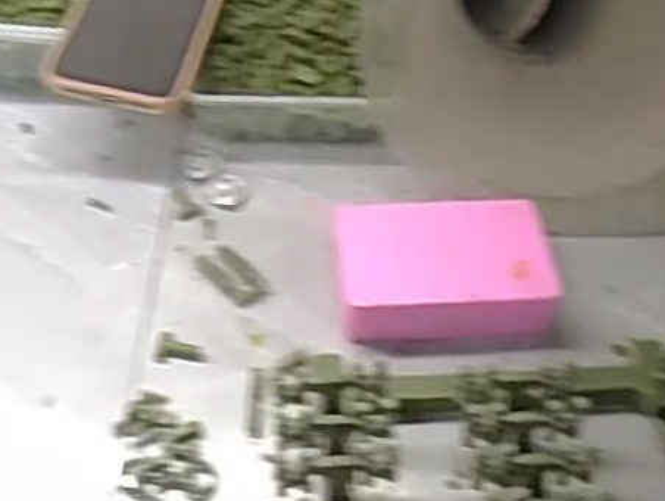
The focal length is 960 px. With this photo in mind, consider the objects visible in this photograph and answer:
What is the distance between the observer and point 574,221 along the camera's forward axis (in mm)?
561

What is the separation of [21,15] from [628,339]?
420mm

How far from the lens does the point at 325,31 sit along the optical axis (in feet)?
2.035

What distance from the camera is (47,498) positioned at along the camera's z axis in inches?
16.96

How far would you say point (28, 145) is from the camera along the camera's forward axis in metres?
0.584

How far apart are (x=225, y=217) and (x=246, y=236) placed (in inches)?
0.76

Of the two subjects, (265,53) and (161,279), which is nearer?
(161,279)

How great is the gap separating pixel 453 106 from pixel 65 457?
31.4 cm

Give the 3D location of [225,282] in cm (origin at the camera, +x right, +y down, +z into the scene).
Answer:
(-5.8, 1.7, 51.6)

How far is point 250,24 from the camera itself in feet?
2.016

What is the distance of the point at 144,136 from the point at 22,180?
0.261 feet

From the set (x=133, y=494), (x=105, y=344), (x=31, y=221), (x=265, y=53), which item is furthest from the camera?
(x=265, y=53)

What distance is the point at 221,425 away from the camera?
1.511 feet

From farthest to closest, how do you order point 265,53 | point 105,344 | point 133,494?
point 265,53 → point 105,344 → point 133,494

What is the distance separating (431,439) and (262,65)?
0.269 meters

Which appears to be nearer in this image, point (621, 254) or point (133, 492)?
point (133, 492)

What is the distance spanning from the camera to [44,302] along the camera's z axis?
19.78 inches

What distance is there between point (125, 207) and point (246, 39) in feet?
0.462

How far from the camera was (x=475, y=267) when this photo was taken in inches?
19.61

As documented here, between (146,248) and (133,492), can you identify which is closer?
(133,492)

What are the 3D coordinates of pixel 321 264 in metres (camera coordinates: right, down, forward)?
(-0.006, 0.008, 0.527)

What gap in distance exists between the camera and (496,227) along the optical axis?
51.4cm

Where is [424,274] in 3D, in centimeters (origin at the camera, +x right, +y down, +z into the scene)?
(4.7, 1.2, 49.2)
